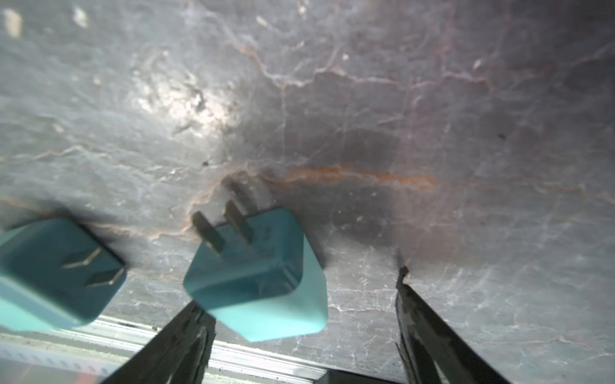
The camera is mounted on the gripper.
is the light blue plug near (255, 279) on the gripper's right side
Yes or no? Answer: No.
